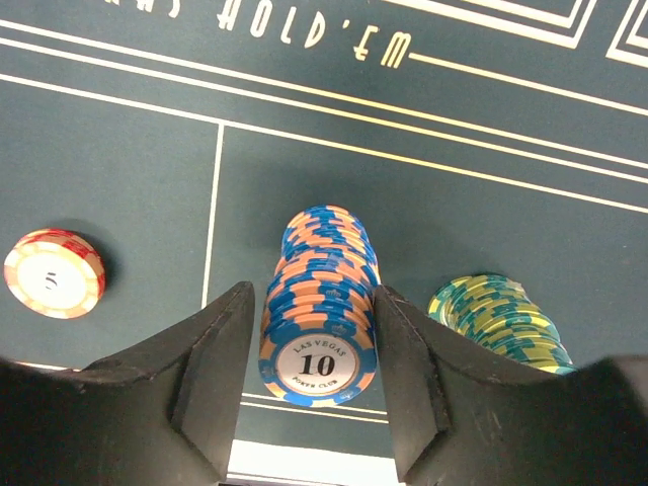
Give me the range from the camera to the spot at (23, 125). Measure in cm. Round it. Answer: 16 centimetres
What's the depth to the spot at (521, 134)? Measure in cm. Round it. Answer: 17 centimetres
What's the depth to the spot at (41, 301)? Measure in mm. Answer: 179 millimetres
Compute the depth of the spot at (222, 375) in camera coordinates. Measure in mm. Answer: 101 millimetres
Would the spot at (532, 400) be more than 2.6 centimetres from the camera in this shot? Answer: yes
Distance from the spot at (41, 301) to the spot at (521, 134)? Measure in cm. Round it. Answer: 22 centimetres
